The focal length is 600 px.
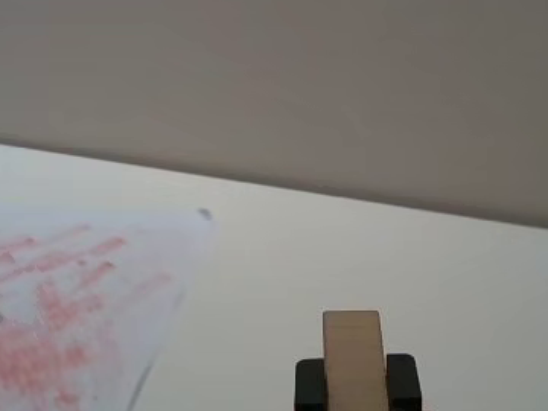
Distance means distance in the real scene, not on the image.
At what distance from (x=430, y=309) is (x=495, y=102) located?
139mm

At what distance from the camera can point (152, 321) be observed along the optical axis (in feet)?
1.19

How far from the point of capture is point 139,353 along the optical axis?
1.128ft

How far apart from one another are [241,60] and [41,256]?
0.627 ft

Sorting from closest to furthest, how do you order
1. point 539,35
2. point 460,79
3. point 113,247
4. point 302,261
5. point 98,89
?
point 539,35
point 460,79
point 302,261
point 113,247
point 98,89

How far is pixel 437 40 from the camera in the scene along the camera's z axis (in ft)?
1.19

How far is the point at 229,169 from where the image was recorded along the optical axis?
490mm

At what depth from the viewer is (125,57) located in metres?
0.46

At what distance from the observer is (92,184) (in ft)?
1.61

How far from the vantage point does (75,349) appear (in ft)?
1.15

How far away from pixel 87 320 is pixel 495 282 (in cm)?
25.1

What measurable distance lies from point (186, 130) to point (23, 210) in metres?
0.14

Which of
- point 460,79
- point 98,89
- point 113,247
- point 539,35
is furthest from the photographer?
point 98,89

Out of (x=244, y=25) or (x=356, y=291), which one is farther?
(x=244, y=25)

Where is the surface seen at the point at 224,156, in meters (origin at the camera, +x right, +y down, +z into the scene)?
(-0.038, -0.039, 0.484)

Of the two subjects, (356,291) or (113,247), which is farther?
(113,247)

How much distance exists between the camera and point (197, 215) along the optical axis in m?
0.45

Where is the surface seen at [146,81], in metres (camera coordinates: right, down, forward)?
(-0.095, -0.094, 0.467)

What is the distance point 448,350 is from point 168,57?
0.929 feet

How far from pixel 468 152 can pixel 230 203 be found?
178 millimetres

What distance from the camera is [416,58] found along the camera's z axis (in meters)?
0.38

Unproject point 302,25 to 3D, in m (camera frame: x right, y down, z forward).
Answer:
(0.019, -0.117, 0.392)

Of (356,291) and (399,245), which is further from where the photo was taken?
(399,245)
